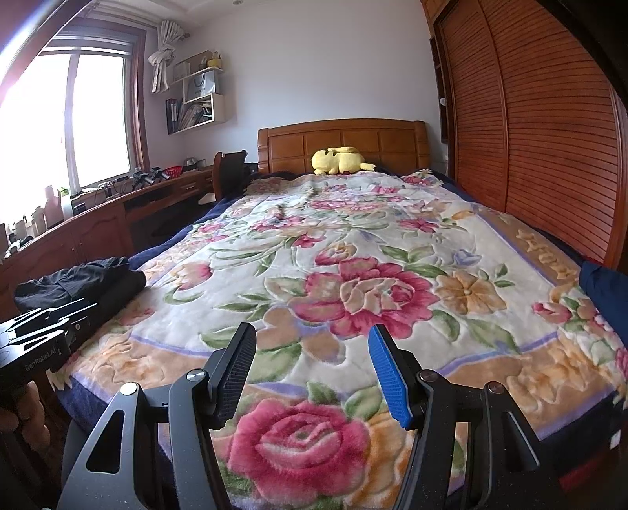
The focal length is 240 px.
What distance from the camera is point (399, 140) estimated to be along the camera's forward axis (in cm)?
173.0

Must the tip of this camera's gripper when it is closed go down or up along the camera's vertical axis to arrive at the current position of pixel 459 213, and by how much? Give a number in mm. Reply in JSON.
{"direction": "up", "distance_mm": 223}

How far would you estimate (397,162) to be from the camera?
178.0 centimetres

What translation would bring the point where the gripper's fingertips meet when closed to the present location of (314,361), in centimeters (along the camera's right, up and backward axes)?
(0.2, -9.1, -17.6)

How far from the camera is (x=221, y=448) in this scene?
0.18 meters

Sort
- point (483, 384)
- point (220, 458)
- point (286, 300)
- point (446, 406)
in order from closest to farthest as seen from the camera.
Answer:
point (446, 406), point (220, 458), point (483, 384), point (286, 300)

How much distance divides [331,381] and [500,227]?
68.1 cm

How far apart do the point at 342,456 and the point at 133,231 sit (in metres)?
1.61

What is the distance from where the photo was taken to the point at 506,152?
77.2cm

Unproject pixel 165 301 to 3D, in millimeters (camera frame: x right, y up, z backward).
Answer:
(-337, -82, -477)

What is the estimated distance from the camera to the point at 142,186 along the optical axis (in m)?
1.40

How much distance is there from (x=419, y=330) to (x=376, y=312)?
0.09 metres

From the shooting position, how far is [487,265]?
19.14 inches

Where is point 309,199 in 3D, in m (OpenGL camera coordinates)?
(-0.016, 0.351, -1.254)

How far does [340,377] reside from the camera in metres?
0.28

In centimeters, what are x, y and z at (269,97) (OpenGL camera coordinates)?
(-40.1, 153.8, -180.1)

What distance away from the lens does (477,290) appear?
16.11 inches

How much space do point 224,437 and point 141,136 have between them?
2.26m

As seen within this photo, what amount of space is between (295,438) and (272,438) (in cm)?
2.3

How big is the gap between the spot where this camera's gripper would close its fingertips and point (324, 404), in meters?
0.16

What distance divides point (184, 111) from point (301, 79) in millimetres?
1143

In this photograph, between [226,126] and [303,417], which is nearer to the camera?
[303,417]

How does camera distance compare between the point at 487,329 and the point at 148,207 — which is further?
the point at 148,207

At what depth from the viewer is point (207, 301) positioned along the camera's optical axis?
0.46m

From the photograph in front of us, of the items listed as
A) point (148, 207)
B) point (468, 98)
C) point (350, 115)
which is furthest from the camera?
point (350, 115)

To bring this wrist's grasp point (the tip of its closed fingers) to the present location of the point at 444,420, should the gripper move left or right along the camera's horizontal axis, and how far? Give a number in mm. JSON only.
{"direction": "right", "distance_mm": 40}

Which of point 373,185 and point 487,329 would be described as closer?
point 487,329
